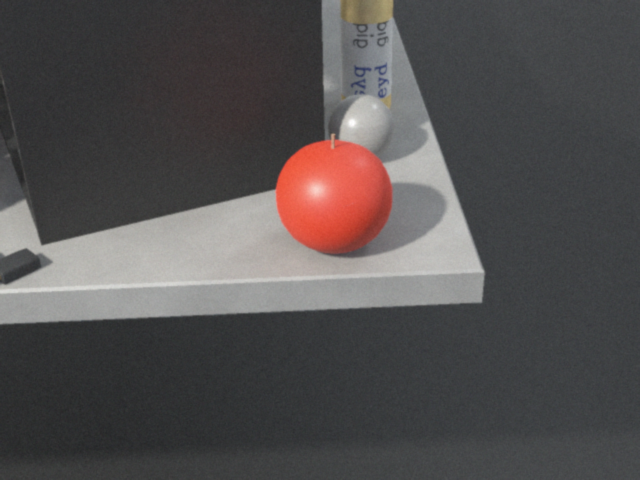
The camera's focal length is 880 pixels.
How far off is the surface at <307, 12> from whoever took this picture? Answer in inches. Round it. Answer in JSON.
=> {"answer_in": 26}
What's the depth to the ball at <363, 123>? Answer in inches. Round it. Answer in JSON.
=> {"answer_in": 28}
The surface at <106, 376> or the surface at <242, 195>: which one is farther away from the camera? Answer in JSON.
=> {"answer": "surface at <106, 376>"}
